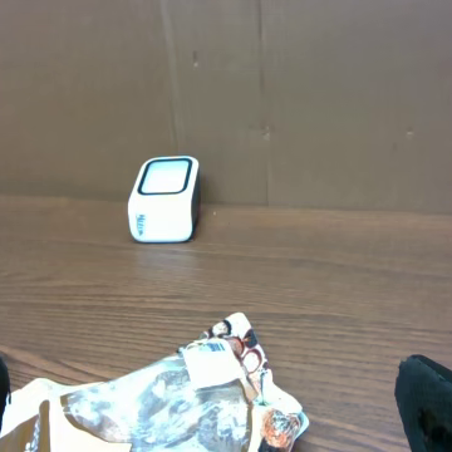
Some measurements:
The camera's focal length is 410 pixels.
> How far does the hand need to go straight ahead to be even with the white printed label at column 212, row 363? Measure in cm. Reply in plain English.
16.6 cm along the approach axis.
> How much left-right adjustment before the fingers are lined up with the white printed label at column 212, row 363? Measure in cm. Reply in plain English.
Should be 0.5 cm right.
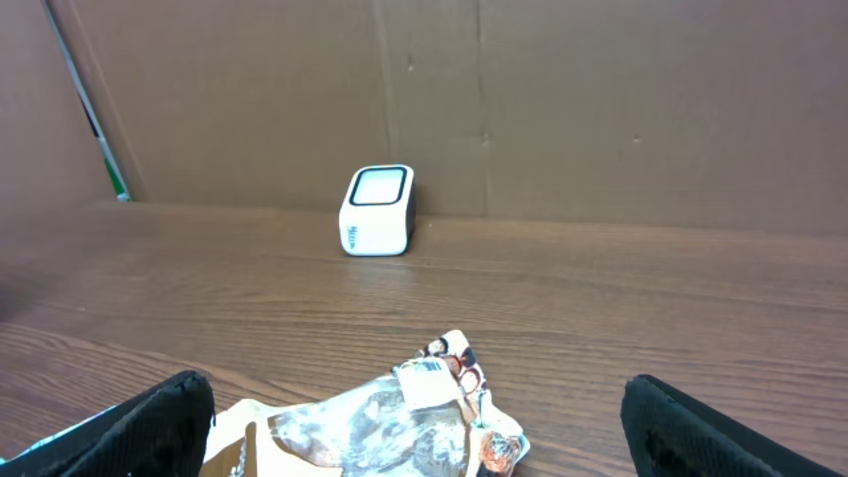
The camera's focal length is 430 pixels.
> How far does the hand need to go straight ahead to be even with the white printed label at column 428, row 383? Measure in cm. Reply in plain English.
16.6 cm along the approach axis.
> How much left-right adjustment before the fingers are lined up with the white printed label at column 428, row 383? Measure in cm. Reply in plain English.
Should be 0.5 cm right.
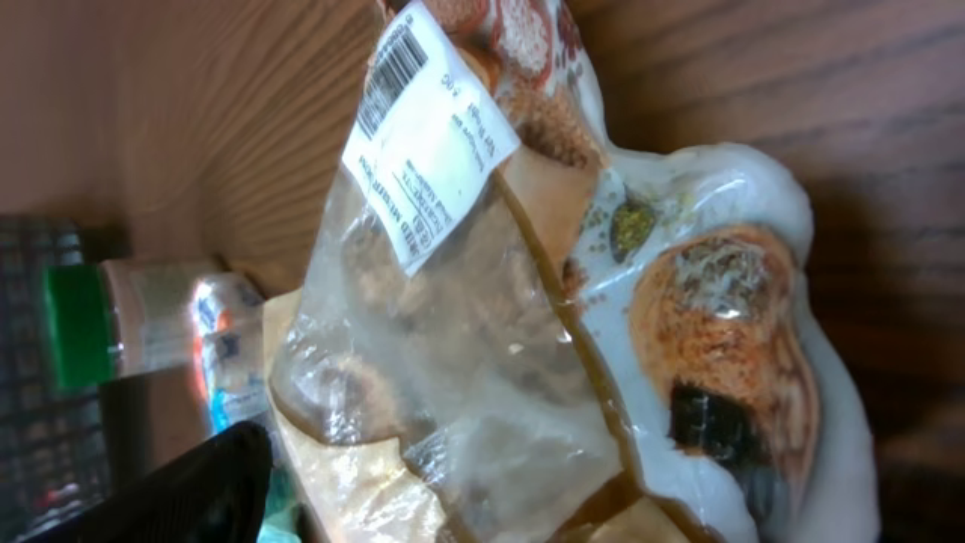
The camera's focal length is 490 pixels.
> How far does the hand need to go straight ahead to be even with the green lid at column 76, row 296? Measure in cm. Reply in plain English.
15.9 cm along the approach axis.
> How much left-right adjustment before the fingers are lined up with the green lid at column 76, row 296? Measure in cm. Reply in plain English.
Should be 21.8 cm left.
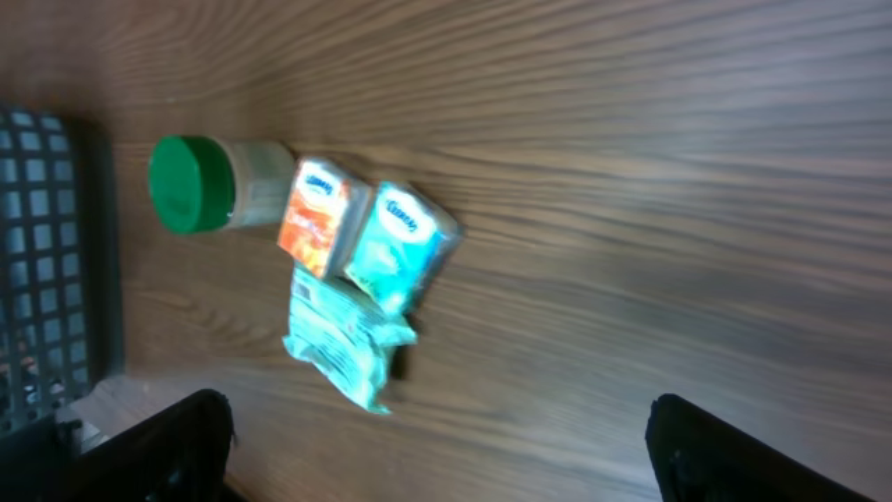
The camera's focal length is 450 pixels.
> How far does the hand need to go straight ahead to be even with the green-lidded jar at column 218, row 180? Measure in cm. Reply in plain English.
21.4 cm along the approach axis.
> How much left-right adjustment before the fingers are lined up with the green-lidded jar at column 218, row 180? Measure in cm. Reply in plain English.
Should be 14.8 cm left.
